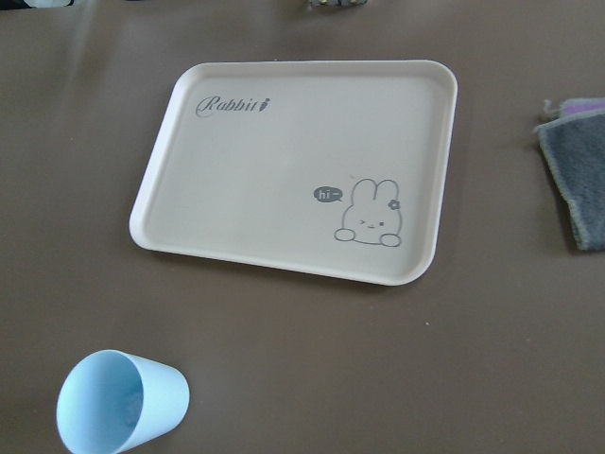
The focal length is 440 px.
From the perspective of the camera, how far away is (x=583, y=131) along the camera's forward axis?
35.8cm

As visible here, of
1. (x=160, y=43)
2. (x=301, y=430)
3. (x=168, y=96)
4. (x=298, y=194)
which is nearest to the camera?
(x=301, y=430)

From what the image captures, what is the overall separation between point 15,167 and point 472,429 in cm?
58.1

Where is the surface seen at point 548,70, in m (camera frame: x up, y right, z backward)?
(0.140, 0.221, -0.394)

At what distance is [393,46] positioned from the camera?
0.448 metres

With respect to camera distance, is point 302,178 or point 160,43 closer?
point 302,178

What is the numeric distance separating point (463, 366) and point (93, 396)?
0.295 meters

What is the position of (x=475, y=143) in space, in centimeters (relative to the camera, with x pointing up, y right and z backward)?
(7.4, 15.4, -39.1)

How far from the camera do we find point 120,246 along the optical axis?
46.4 centimetres

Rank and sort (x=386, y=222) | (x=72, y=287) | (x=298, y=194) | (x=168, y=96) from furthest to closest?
(x=168, y=96) > (x=72, y=287) > (x=298, y=194) > (x=386, y=222)

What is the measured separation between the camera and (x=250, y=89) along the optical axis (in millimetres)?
481

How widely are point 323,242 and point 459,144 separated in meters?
0.152

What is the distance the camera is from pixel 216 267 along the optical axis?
1.392 feet

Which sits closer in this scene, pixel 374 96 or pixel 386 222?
pixel 386 222

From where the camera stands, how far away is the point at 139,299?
0.437m

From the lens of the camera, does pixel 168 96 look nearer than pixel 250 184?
No

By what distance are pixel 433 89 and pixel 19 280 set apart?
1.597ft

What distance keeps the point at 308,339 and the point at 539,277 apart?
7.58 inches

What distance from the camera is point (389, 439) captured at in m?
0.336

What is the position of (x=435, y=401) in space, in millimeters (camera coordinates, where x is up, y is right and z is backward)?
(-135, 101, -335)

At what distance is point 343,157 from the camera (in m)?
0.423

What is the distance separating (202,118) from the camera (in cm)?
48.7

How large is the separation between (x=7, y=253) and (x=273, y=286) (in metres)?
0.334
